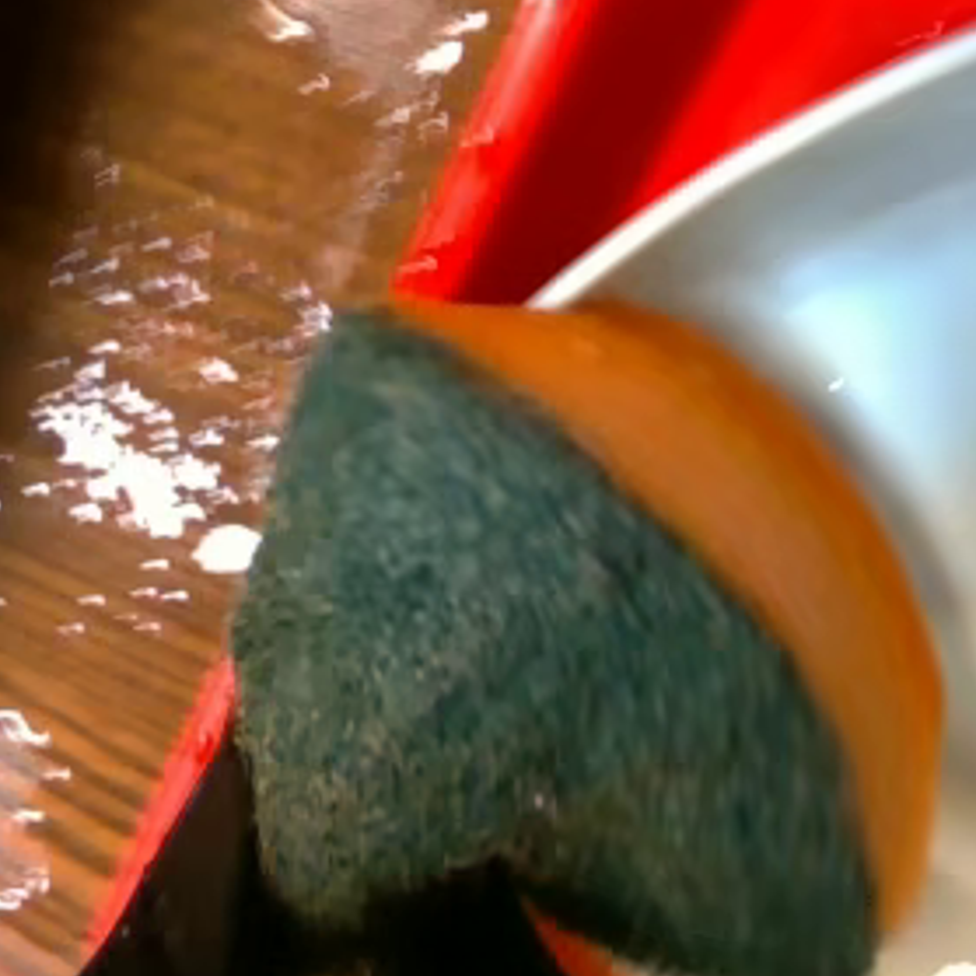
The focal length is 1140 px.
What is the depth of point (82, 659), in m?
0.131
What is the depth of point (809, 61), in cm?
8.7
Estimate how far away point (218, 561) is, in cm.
12.0
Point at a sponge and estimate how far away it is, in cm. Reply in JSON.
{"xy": [585, 648], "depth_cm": 7.6}
